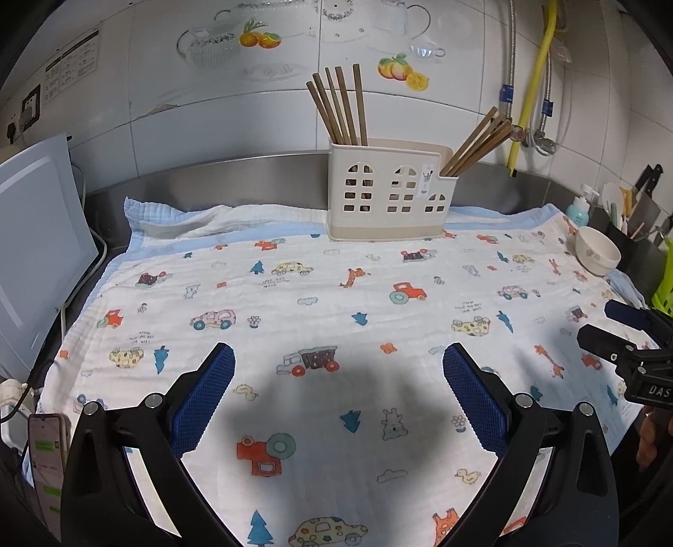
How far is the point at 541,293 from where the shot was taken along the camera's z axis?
0.977 feet

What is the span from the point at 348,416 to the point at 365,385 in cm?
3.2

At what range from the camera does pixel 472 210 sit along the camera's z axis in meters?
0.500

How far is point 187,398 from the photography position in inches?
2.65

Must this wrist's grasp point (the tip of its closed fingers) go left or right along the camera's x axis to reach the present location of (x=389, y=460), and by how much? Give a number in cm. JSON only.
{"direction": "right", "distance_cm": 3.7}

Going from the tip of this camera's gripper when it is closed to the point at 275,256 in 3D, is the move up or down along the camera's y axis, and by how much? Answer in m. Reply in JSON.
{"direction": "up", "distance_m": 0.057}

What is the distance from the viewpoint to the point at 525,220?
0.488 m

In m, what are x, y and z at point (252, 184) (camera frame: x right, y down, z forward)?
(-0.138, -0.142, 0.386)

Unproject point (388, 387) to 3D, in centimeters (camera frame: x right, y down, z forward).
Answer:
(4.2, 9.6, 19.9)

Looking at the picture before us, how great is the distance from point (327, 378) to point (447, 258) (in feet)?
0.823

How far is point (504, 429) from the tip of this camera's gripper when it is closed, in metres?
0.091

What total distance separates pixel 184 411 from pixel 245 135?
412 mm

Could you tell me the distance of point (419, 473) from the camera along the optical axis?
13.8cm

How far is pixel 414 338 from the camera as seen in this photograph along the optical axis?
0.789ft

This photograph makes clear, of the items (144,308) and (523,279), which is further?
(523,279)

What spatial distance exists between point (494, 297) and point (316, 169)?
0.325 metres

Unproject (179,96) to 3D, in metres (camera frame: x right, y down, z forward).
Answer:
(-0.255, -0.281, 0.285)

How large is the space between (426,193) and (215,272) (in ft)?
1.019

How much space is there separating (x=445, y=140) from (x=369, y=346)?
1.393ft

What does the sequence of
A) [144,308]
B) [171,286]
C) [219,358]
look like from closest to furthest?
[219,358] → [144,308] → [171,286]

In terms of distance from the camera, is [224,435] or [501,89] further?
[501,89]

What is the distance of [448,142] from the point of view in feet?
1.434

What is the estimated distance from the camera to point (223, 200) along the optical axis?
390 mm

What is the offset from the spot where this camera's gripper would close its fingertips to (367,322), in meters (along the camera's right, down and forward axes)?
(0.029, 0.015, 0.127)

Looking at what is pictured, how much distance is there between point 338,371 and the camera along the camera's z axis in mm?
210

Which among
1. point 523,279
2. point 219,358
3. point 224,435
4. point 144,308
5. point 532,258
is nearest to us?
point 219,358
